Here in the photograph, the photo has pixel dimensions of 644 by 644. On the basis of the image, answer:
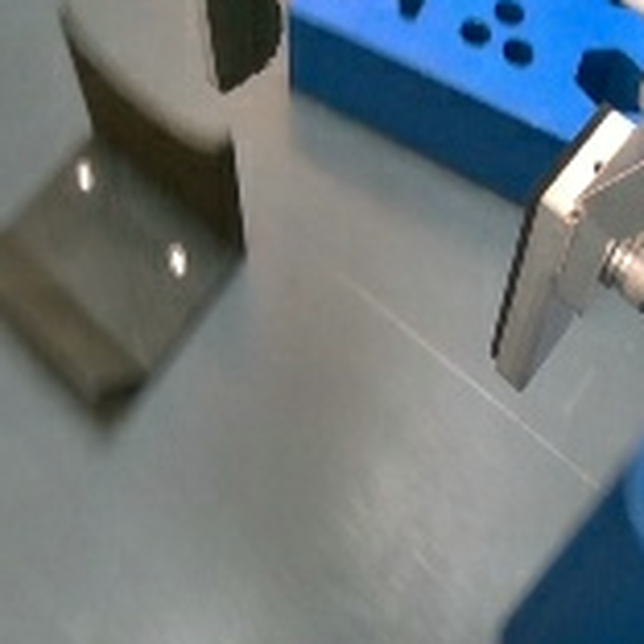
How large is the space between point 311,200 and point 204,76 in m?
0.11

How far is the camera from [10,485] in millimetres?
319

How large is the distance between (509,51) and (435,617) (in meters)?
0.24

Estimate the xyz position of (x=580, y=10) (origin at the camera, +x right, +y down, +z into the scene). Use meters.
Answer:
(0.156, -0.142, 0.381)

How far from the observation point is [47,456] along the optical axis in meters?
0.33

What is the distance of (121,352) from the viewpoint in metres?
0.34

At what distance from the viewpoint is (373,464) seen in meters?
0.32

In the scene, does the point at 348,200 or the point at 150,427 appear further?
the point at 348,200

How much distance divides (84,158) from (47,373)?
0.10 meters

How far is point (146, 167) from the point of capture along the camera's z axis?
37.6 centimetres

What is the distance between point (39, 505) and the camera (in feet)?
1.03

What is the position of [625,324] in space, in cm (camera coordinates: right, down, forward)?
(16.9, 0.1, 35.4)

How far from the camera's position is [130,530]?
1.017 feet

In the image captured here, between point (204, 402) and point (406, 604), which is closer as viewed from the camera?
point (406, 604)

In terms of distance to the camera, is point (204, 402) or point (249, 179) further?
point (249, 179)

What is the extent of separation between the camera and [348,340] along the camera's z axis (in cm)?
35.0

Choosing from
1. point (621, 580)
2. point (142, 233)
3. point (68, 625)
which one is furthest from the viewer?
point (142, 233)

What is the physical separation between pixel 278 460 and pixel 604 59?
0.847 feet

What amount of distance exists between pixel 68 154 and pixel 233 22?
11.39 inches

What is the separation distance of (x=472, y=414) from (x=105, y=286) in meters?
0.20

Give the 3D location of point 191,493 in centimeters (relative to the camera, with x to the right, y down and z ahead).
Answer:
(-6.3, 6.3, 31.7)

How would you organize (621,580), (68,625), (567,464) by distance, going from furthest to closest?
1. (567,464)
2. (68,625)
3. (621,580)

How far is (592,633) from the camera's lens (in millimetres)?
194
